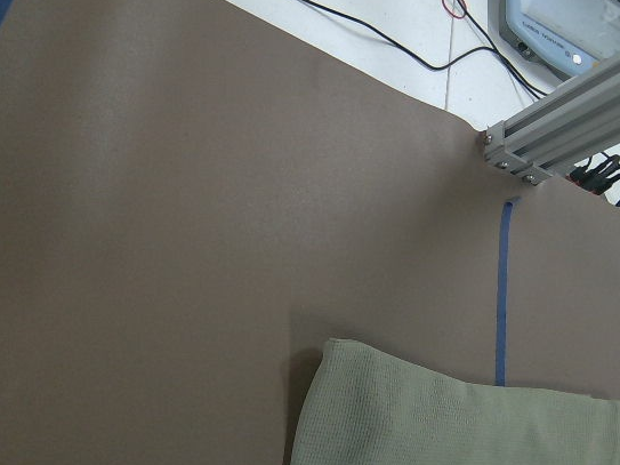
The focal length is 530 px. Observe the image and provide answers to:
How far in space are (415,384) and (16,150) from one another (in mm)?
285

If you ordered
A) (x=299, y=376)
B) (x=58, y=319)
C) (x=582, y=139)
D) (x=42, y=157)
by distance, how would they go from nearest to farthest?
1. (x=58, y=319)
2. (x=42, y=157)
3. (x=299, y=376)
4. (x=582, y=139)

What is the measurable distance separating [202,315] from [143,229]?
0.201 feet

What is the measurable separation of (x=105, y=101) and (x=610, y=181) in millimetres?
586

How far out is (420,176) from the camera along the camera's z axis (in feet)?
1.407

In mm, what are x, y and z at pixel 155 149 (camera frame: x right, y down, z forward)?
(-95, -51, 332)

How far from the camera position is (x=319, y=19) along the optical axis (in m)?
0.576

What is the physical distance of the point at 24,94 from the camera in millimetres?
306

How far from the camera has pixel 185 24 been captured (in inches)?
14.51

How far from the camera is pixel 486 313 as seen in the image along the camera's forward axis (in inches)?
16.51

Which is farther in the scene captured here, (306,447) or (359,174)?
(359,174)

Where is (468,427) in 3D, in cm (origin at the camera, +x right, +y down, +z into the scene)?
(11.4, 14.0, 37.4)

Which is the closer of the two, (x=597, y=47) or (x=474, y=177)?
(x=474, y=177)

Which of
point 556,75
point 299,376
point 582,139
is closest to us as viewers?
point 299,376

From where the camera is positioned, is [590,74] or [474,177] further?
[474,177]

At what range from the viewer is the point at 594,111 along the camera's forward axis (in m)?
0.389

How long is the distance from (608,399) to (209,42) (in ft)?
1.444

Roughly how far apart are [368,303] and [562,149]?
214mm

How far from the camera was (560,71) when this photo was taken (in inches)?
29.44

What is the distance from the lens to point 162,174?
32.9 cm

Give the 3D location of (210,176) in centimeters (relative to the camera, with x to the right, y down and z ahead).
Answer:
(-6.4, -3.6, 34.4)

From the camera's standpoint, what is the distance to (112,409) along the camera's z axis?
277 millimetres

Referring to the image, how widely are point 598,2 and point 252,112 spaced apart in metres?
0.726
